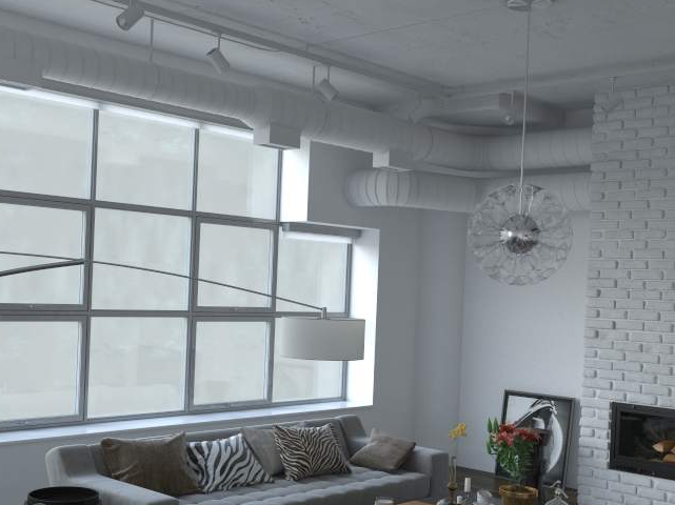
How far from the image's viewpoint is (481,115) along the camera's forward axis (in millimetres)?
7741

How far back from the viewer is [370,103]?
26.7 ft

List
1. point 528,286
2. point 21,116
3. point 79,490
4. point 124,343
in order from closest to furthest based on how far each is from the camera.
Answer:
point 79,490, point 528,286, point 21,116, point 124,343

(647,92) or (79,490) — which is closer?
(79,490)

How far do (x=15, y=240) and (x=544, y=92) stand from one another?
17.1m

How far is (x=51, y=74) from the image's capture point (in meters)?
5.20

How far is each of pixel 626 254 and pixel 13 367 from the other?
17398 millimetres

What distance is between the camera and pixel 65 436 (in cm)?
598

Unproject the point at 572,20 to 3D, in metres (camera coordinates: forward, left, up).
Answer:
(5.50, -1.36, 1.34)

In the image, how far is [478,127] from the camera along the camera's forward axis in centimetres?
828

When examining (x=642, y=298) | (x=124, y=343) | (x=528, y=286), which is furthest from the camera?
(x=124, y=343)

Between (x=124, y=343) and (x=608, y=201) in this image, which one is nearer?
(x=608, y=201)

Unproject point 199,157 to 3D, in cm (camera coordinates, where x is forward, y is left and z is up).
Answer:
(2747, 405, 279)

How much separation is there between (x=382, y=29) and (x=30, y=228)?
18.1m

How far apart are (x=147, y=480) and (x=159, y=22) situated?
279 centimetres

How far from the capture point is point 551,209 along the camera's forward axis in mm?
7783

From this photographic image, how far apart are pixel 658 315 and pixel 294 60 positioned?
323cm

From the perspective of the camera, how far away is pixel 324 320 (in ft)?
15.0

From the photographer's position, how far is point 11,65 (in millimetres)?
4983

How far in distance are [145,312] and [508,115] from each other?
3048mm

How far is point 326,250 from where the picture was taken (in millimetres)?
31670

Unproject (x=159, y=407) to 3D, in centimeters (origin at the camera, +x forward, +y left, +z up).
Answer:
(2528, 487, -425)

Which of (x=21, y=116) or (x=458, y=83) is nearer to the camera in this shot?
(x=458, y=83)
